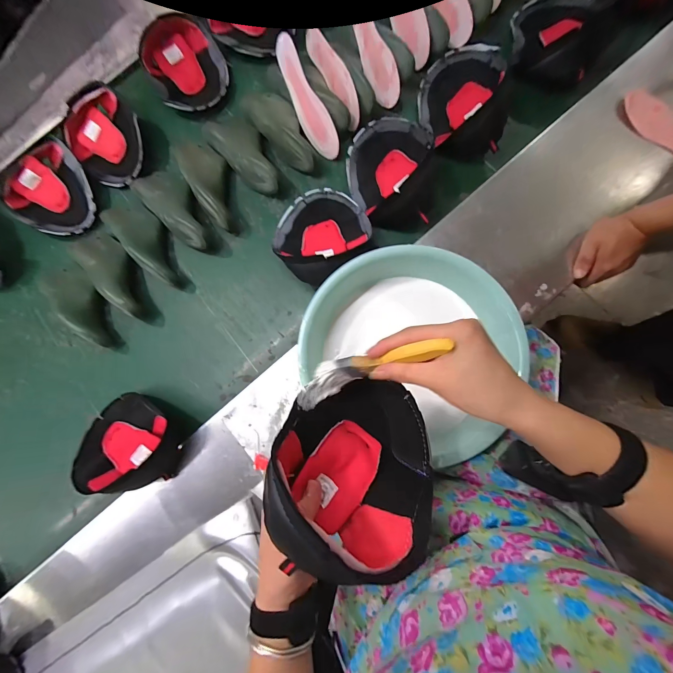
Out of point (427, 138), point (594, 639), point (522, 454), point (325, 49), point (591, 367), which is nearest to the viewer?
point (594, 639)

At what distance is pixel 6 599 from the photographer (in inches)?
21.20

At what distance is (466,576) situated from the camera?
25.0cm

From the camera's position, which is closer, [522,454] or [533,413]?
[533,413]

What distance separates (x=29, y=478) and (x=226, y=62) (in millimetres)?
990

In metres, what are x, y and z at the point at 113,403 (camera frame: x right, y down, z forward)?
(-0.438, 0.132, 0.601)

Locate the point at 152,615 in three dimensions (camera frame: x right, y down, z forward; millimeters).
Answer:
(-302, 459, 504)

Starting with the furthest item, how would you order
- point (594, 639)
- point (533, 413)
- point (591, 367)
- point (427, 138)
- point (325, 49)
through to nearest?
point (591, 367)
point (325, 49)
point (427, 138)
point (533, 413)
point (594, 639)

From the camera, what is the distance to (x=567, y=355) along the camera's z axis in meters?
1.176

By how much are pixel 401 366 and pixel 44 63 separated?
1.079 m

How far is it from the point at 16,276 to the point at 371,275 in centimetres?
80.5

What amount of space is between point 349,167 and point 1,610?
1.031 m

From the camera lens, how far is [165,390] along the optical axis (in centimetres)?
60.4

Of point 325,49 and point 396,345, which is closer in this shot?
point 396,345

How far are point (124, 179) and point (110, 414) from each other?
494mm

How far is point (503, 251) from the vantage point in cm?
55.0

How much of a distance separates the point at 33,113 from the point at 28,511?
2.921ft

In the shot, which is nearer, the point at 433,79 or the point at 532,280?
the point at 532,280

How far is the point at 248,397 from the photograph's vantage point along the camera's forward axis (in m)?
0.562

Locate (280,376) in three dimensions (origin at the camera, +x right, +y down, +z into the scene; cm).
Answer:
(-10.4, 7.4, 56.4)

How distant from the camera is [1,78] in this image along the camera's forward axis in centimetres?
67.0

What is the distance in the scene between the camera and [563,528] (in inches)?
13.60

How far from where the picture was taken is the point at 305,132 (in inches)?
25.51
